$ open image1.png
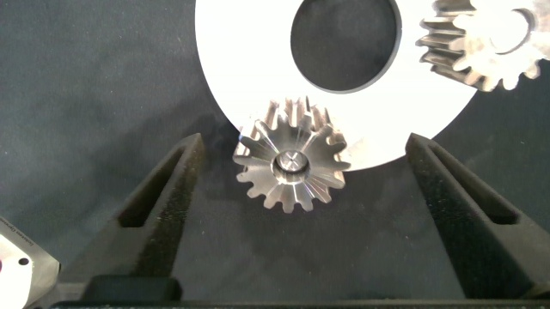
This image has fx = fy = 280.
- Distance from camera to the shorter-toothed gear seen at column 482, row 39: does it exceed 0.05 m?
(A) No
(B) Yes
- (B)
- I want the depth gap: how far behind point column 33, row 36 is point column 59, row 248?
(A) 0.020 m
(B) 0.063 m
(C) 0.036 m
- (B)
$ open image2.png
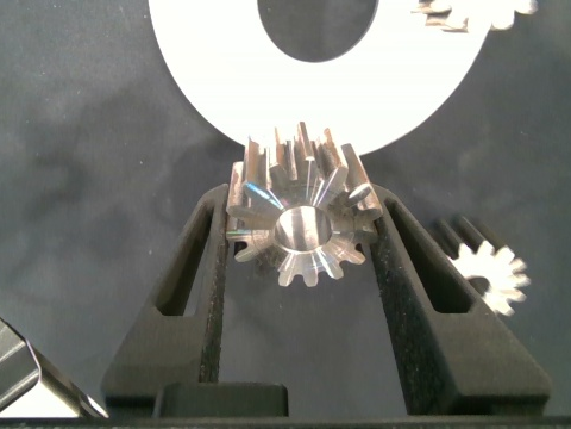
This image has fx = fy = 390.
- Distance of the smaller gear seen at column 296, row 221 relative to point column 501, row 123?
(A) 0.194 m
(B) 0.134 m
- (B)
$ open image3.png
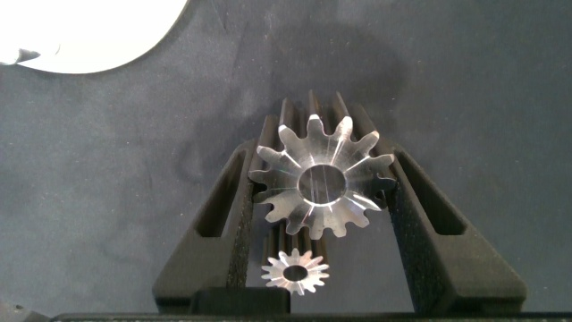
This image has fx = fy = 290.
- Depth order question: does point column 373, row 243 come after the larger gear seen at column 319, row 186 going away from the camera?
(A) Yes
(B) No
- (A)
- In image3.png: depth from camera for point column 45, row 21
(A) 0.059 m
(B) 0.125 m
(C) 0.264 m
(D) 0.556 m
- (B)
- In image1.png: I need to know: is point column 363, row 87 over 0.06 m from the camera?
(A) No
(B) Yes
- (B)
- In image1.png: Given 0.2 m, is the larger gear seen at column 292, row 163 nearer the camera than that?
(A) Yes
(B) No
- (A)
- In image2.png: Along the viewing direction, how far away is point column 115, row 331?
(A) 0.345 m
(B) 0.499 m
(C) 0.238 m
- (C)
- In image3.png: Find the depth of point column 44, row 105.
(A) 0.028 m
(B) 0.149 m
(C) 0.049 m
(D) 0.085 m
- (B)
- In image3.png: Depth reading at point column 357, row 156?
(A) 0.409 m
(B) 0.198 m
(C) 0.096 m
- (C)
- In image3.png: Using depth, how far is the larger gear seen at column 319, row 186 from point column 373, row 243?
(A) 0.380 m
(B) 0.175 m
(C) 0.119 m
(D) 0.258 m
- (C)
